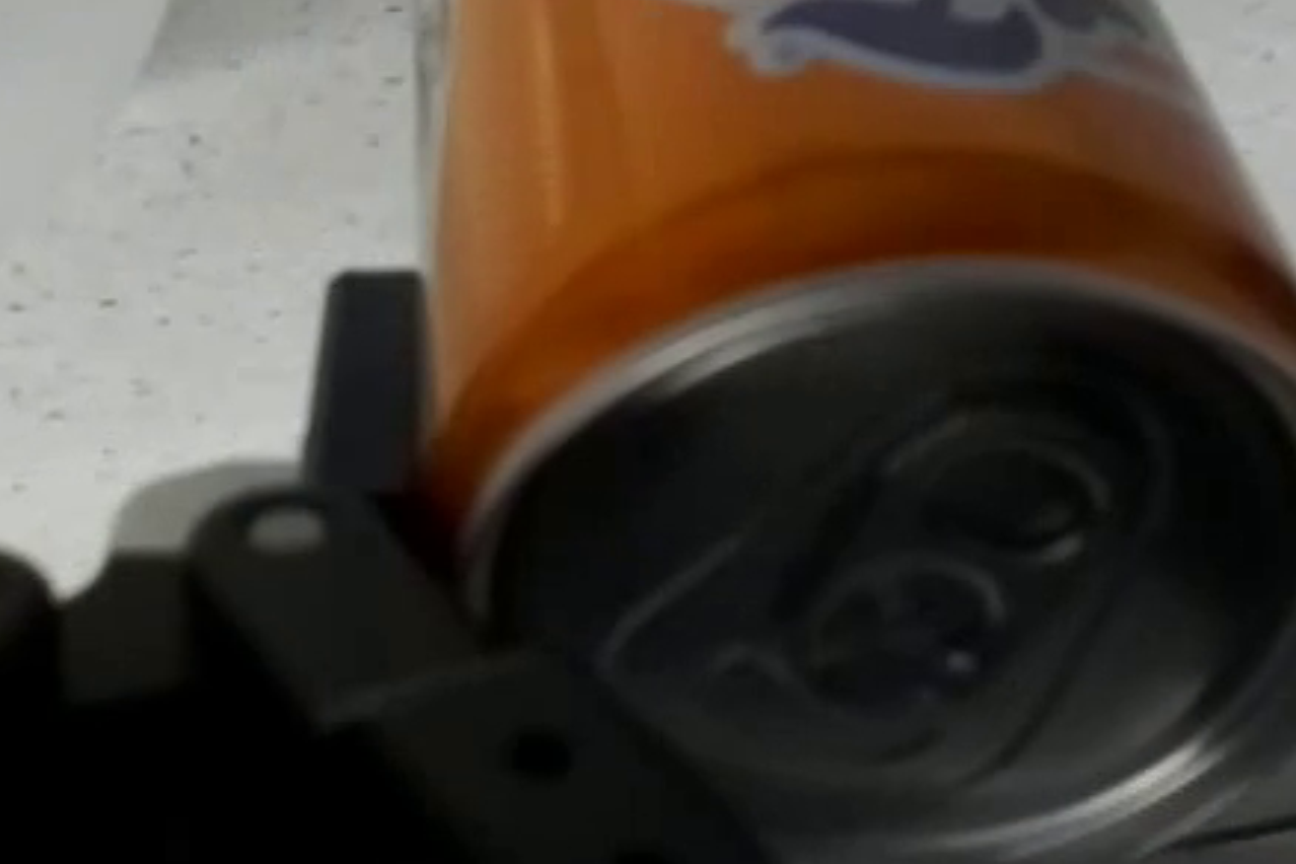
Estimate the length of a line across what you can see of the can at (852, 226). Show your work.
Real span ≈ 5.6 cm
Opposite edges: (424, 453), (1180, 53)
Apparent span = √((1180 - 424)² + (453 - 53)²) = 855 px
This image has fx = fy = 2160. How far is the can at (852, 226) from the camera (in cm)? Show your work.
Distance = focal length × real span / apparent span = 2160 × 5.6 / 855 = 14.1 cm
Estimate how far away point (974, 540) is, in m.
0.134
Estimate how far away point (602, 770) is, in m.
0.092
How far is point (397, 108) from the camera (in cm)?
39.5
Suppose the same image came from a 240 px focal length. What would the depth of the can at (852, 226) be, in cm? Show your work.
Distance = focal length × real span / apparent span = 240 × 5.6 / 855 = 1.6 cm
